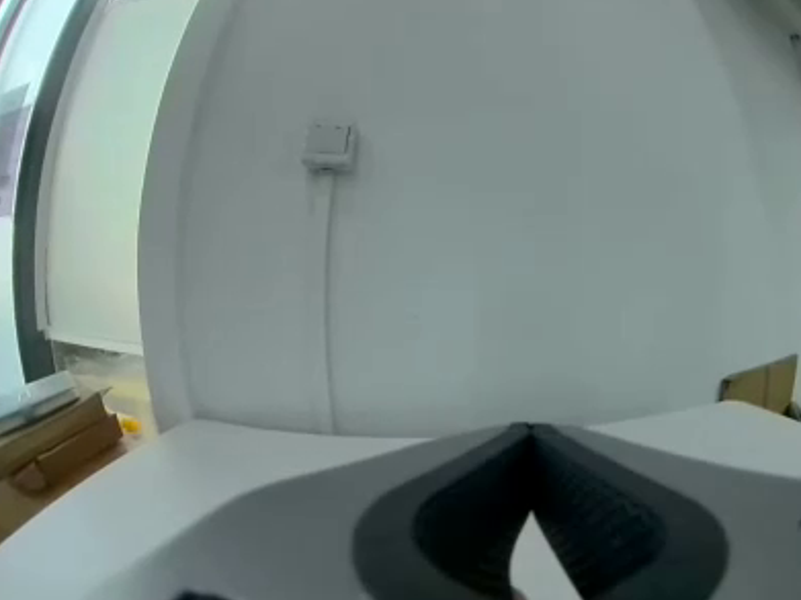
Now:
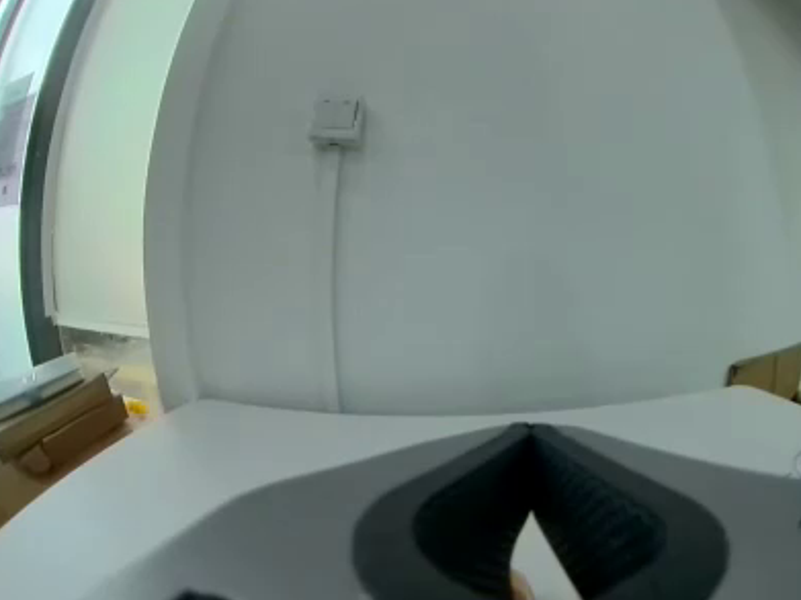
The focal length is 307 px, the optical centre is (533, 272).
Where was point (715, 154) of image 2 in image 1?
[703, 171]
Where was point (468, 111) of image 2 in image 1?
[458, 134]
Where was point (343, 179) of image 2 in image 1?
[335, 202]
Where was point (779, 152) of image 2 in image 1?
[766, 167]
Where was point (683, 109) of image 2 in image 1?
[670, 128]
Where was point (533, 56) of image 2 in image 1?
[522, 79]
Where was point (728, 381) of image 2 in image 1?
[720, 396]
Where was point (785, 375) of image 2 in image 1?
[777, 387]
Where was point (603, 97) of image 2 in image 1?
[591, 118]
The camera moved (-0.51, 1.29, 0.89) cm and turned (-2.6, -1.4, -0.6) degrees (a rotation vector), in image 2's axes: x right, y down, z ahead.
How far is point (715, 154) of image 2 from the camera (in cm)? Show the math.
Match in image 1: (703, 171)
Lens distortion: too large to triangulate
Depth ≈ 79.6 cm
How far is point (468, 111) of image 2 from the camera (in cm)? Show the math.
Match in image 1: (458, 134)
Lens distortion: too large to triangulate
Depth ≈ 54.5 cm
